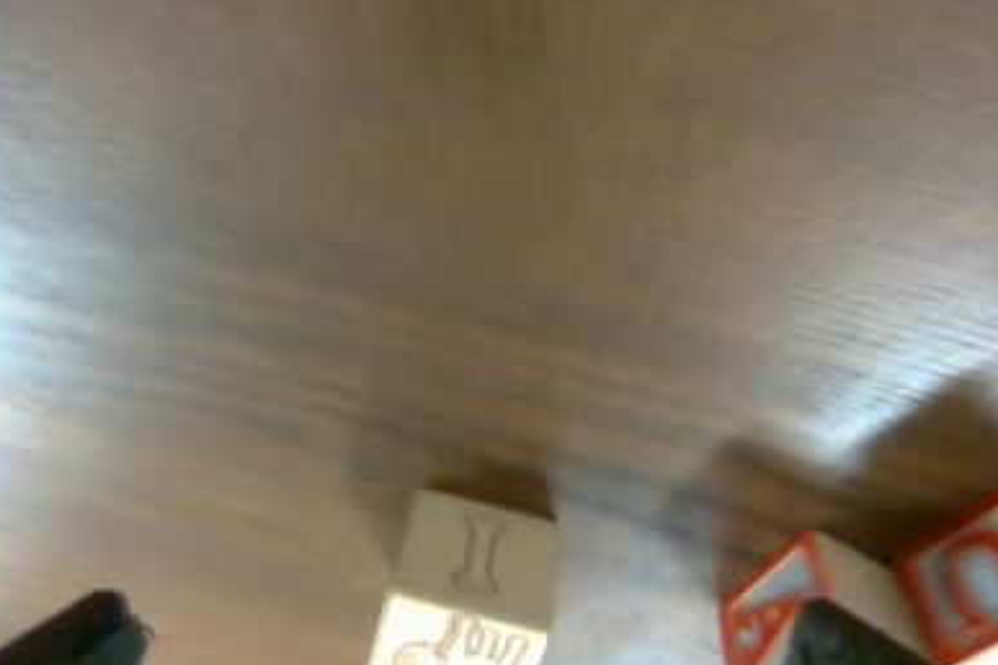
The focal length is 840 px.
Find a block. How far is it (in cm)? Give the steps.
Location: (460, 640)
Endpoints: (396, 587), (551, 628)
Size in the image = sqrt((551 - 396)^2 + (628 - 587)^2) = 160 px
True size ≈ 2.9 cm
Depth = focal length * true size / size in the image = 840 * 2.9 / 160 = 15.2 cm
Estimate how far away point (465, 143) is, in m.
0.140
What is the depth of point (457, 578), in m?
0.158
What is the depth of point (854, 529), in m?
0.167
